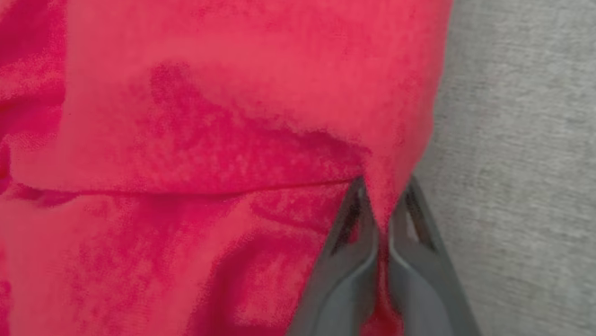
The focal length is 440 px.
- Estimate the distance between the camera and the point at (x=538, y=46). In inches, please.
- 4.2 in
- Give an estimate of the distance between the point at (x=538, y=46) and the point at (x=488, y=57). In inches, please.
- 0.5 in
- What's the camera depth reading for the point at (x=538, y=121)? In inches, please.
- 4.0 in
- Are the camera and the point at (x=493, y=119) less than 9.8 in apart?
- yes
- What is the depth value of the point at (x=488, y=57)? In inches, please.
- 4.4 in
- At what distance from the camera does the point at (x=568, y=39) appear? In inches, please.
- 4.1 in
